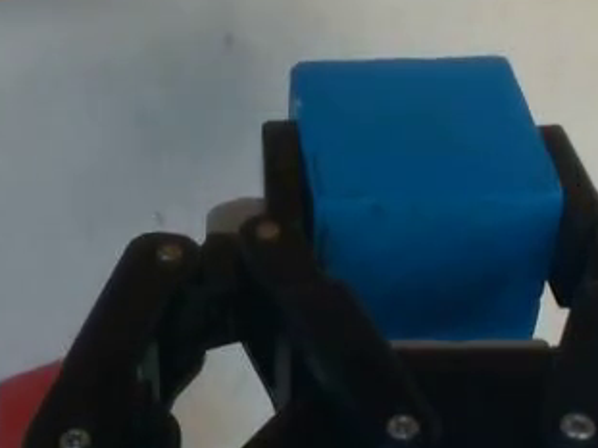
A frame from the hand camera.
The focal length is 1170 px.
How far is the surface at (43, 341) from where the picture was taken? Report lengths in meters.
About 0.426m.

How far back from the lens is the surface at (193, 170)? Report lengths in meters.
About 0.390m.

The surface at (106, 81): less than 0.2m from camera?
No.

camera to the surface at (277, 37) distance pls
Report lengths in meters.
About 0.366m.

